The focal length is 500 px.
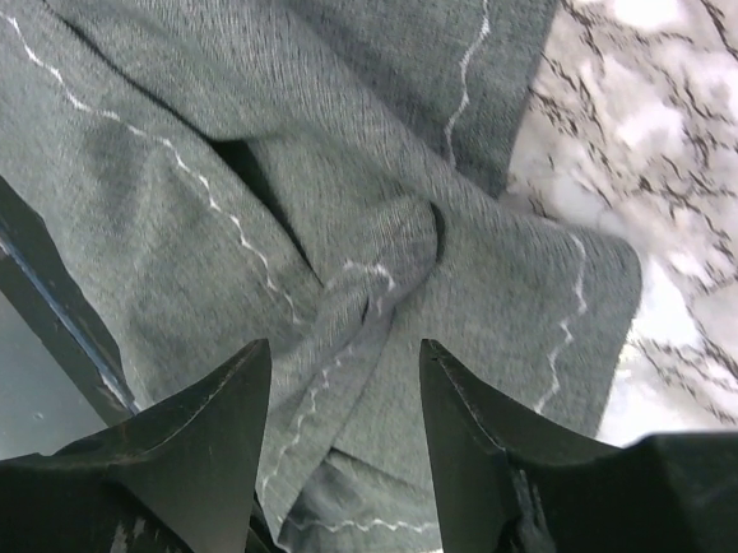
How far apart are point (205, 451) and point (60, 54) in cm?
17.6

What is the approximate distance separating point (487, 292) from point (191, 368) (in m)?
0.146

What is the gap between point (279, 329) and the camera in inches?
9.54

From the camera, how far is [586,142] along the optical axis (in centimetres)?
16.2

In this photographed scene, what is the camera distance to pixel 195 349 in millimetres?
240

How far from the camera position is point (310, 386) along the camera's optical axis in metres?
0.215

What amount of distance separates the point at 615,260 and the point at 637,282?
1.2 centimetres

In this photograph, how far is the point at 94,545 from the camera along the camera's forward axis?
0.057m

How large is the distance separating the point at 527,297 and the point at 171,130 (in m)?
0.159

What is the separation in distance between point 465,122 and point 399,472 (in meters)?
0.165

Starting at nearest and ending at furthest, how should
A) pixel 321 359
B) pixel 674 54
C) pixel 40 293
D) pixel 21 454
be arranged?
pixel 674 54 < pixel 321 359 < pixel 40 293 < pixel 21 454

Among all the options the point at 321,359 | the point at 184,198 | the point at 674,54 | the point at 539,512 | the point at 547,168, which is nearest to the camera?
the point at 539,512

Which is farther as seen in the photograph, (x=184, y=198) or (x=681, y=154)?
(x=184, y=198)

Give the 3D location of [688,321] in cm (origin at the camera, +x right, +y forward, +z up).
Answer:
(11.0, 17.1, -1.6)

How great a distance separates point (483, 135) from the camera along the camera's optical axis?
6.94 inches

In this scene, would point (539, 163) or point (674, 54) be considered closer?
point (674, 54)

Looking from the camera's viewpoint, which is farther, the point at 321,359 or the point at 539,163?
the point at 321,359

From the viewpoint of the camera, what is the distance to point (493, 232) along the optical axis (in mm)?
168

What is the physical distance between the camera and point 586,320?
17.5 centimetres

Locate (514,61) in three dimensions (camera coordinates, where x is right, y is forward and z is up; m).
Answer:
(0.047, 0.162, 0.069)

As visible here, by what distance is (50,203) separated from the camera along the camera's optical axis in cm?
23.7

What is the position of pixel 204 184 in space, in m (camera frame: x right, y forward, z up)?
(-0.073, 0.222, 0.041)

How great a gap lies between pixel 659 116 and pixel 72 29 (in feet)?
0.672
